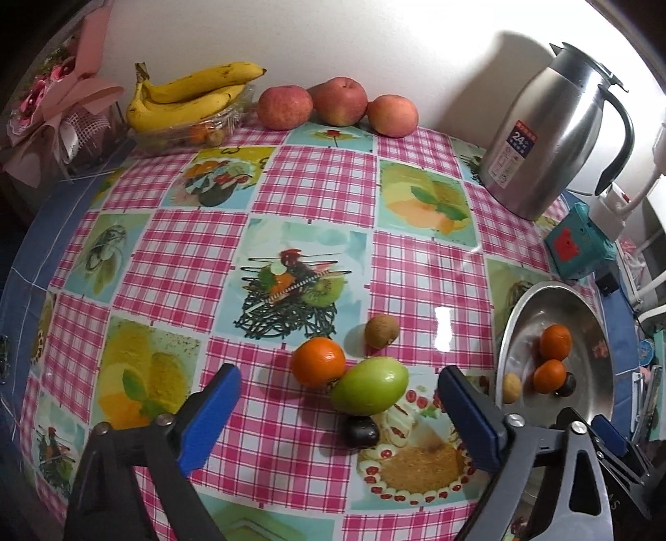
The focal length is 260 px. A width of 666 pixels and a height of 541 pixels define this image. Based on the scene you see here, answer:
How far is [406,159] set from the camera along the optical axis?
297mm

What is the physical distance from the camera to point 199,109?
0.766ft

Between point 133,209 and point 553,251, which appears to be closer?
point 133,209

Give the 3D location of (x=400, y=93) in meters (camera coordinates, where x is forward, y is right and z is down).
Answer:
(0.302, 0.099, -0.314)

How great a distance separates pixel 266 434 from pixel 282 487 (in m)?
0.044

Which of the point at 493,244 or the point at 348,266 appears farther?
the point at 493,244

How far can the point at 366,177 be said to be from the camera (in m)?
0.268

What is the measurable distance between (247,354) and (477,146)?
1.555ft

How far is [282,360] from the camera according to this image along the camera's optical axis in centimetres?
18.5

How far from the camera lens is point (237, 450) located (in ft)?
0.500

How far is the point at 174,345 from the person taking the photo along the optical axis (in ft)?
0.586

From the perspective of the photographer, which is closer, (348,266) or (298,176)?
(348,266)

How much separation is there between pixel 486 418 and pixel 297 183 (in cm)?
26.5

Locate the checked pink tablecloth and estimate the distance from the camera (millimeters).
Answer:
(187, 258), 212 millimeters

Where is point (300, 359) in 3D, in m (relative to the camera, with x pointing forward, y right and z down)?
(0.157, -0.023, 0.042)

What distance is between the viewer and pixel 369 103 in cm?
29.5

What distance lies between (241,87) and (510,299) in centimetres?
45.1

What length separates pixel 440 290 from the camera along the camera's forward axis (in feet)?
0.724
